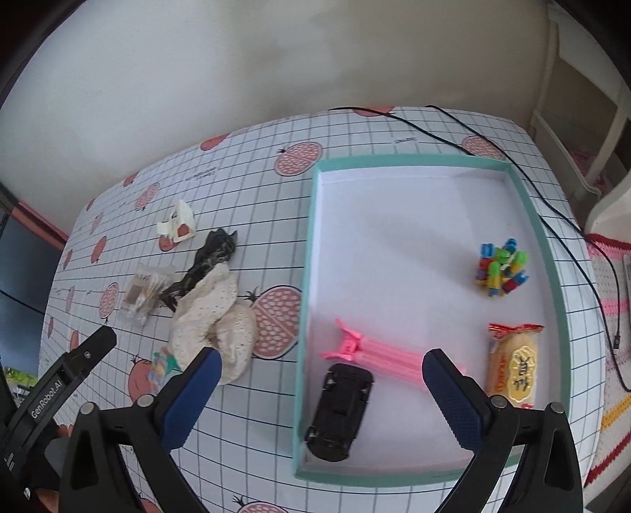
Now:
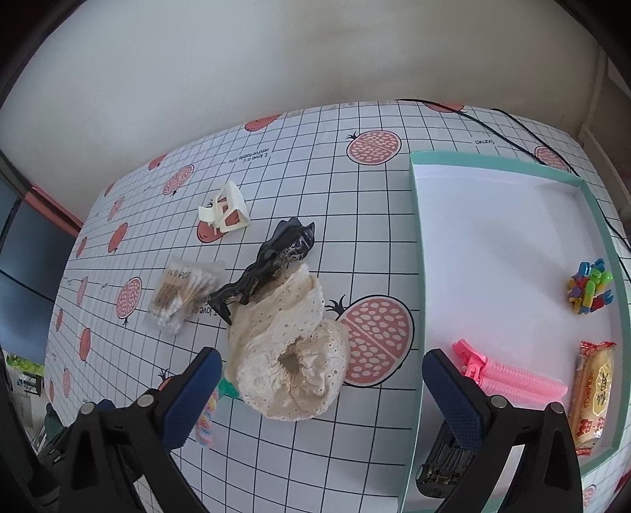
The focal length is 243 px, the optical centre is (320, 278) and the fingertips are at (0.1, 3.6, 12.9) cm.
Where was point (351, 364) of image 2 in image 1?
[260, 341]
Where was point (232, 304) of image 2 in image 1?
[176, 297]
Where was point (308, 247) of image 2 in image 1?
[230, 250]
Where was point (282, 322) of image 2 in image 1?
[198, 306]
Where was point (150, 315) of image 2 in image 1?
[122, 311]
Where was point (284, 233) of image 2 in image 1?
[212, 240]
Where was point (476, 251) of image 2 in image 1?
[371, 243]
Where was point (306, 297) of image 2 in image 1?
[215, 287]
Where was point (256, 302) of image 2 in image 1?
[188, 294]
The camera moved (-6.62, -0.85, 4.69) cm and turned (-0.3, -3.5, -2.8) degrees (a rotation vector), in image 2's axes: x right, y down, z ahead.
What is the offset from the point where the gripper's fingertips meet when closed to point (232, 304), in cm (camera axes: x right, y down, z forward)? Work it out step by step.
In image 1: (176, 297)
Lens distortion: too large to triangulate
Estimated depth ≈ 17.8 cm
Right of the camera ≈ -6.7 cm
Down from the camera ≈ 2.0 cm
From the fingertips = (right, down, depth) - fingertips = (-6.7, 2.0, 17.8) - (0.1, 3.6, 12.9) = (-6.8, -1.6, 4.9) cm
If I closed now, would that point be between the fingertips? no
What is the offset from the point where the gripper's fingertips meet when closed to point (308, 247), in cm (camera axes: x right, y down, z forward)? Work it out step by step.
In image 1: (230, 250)
Lens distortion: too large to triangulate
Estimated depth ≈ 19.4 cm
Right of the camera = (x - centre x) · depth / focal length = (308 - 320) · 19.4 / 243 = -1.0 cm
Down from the camera = (y - centre y) · depth / focal length = (247 - 278) · 19.4 / 243 = -2.5 cm
From the fingertips = (right, down, depth) - fingertips = (-1.0, -2.5, 19.4) - (0.1, 3.6, 12.9) = (-1.1, -6.1, 6.5) cm
If I closed now, would that point be between the fingertips? no
